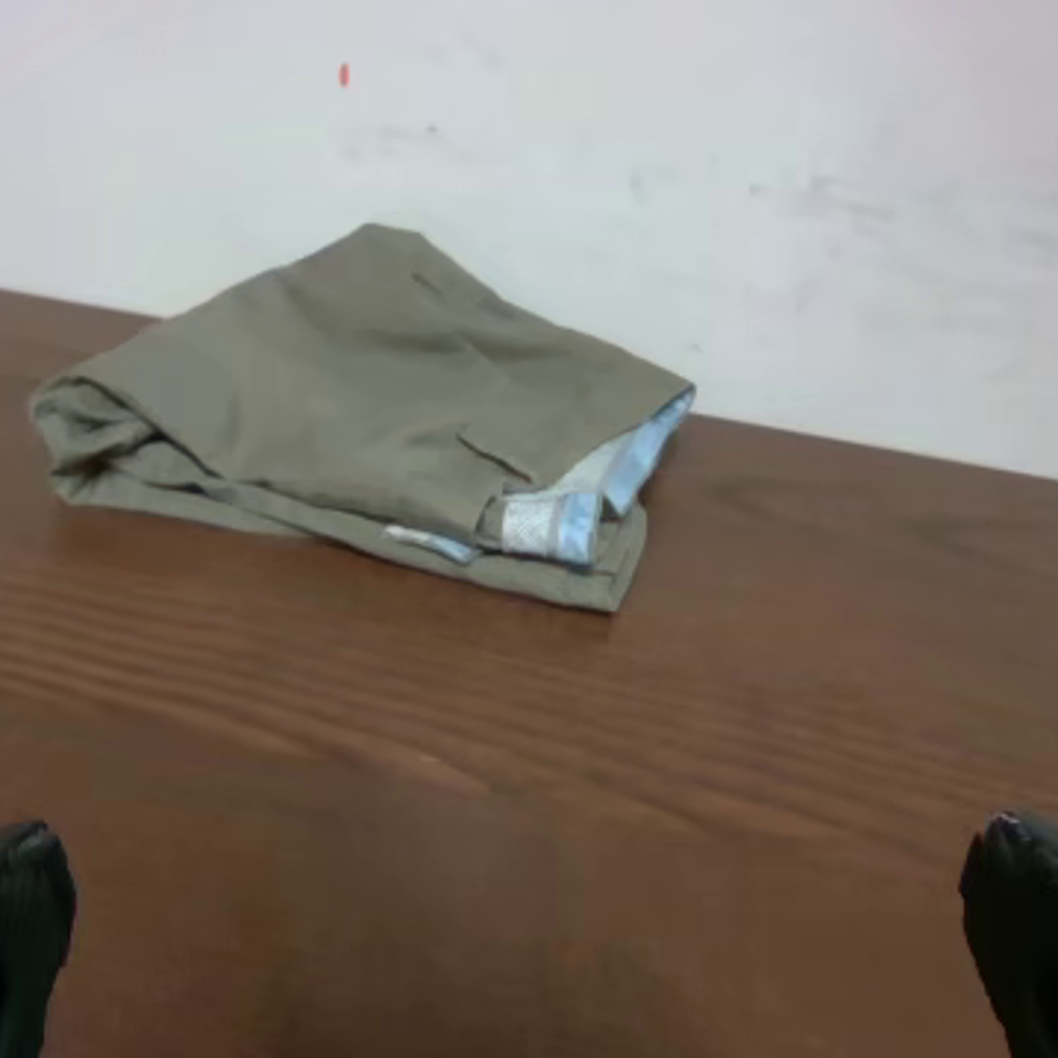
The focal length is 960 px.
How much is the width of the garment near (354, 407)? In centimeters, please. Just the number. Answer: 26.1
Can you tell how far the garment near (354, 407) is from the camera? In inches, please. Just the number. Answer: 19.1
